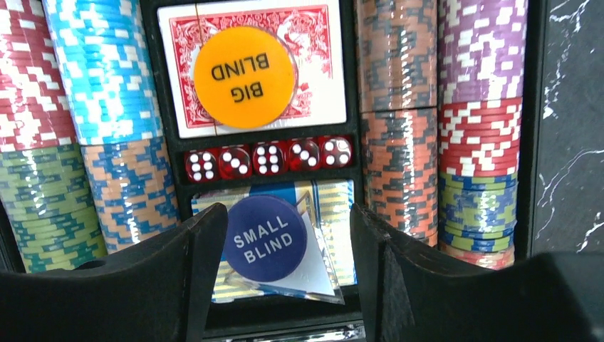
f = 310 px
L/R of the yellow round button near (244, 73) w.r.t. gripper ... Left
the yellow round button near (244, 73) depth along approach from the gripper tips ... 0.05 meters
